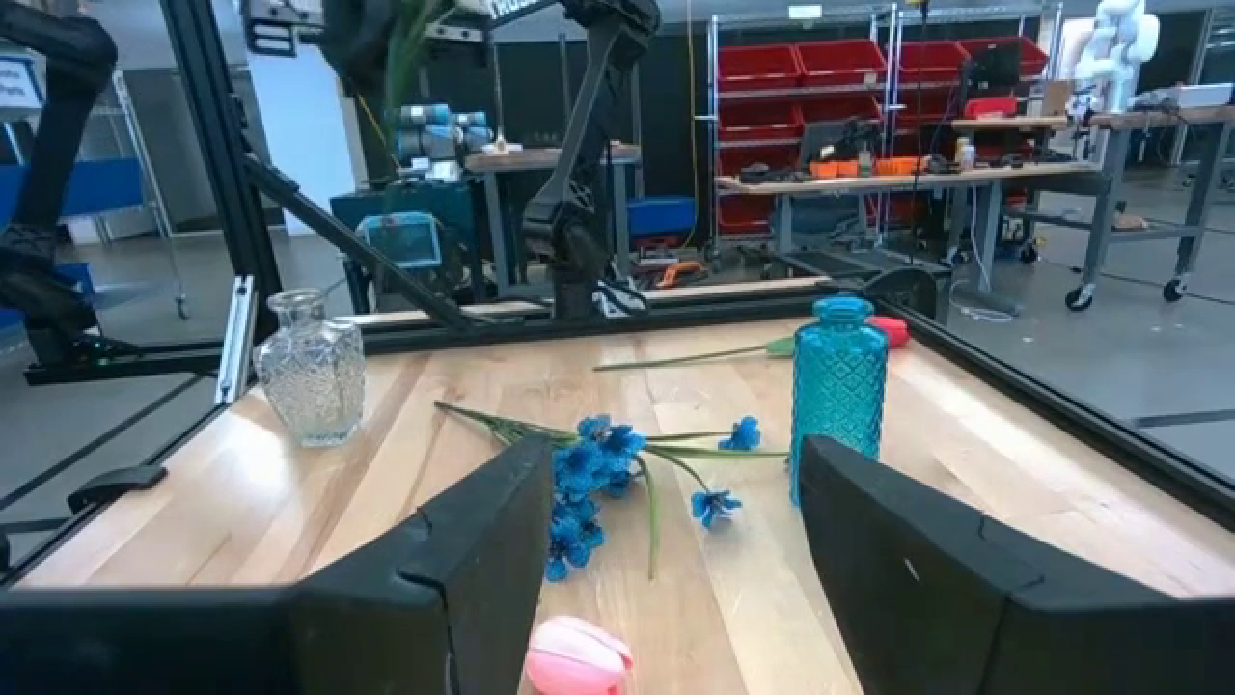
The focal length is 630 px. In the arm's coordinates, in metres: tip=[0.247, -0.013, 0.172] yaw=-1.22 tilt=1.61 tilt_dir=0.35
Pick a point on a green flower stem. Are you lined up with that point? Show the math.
Green flower stem: pixel (645, 472)
Going straight down, the gripper lands: below the image
Error right in the image ≈ -0.006 m
Error up in the image ≈ 0.297 m
Image right, in the arm's axes = (cos(yaw), sin(yaw)) = (cos(-1.22), sin(-1.22)) = (0.344, -0.939)
Image up, in the arm's axes = (-sin(yaw), cos(yaw)) = (0.939, 0.344)
Move = error right * image right + error up * image up = -0.006 * (0.344, -0.939) + 0.297 * (0.939, 0.344) = (0.277, 0.108) m
Goal = tip + move = (0.247, -0.013) + (0.277, 0.108) = (0.524, 0.095) m
Distance to move = sqrt(0.277^2 + 0.108^2) = 0.297 m
Lined up (within 0.02 m)? 0.297 >= 0.02, so no
